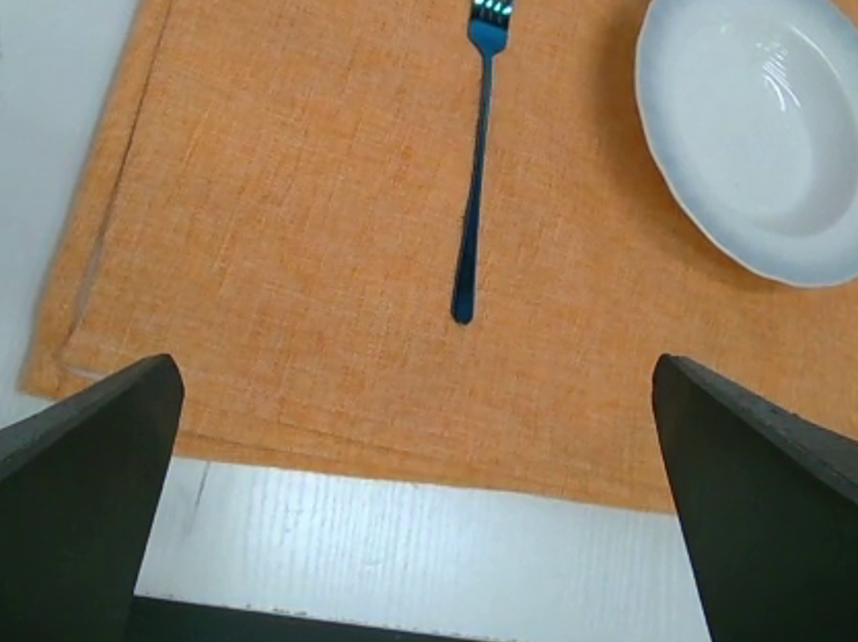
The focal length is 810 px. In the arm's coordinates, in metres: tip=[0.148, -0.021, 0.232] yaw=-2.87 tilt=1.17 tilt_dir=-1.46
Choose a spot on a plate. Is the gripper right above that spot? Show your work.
Plate: at (768, 105)
Where the gripper would land: (236, 439)
Error right in the image ≈ 0.317 m
Error up in the image ≈ 0.214 m
Image right, in the arm's axes = (cos(yaw), sin(yaw)) = (cos(-2.87), sin(-2.87)) = (-0.963, -0.268)
Image up, in the arm's axes = (-sin(yaw), cos(yaw)) = (0.268, -0.963)
Move = error right · image right + error up · image up = 0.317 · (-0.963, -0.268) + 0.214 · (0.268, -0.963) = (-0.248, -0.291) m
Target = tip + move = (0.148, -0.021) + (-0.248, -0.291) = (-0.100, -0.312) m
Distance to move = √((-0.248)² + (-0.291)²) = 0.382 m
Lined up (within 0.02 m)? 0.382 ≥ 0.02, so no
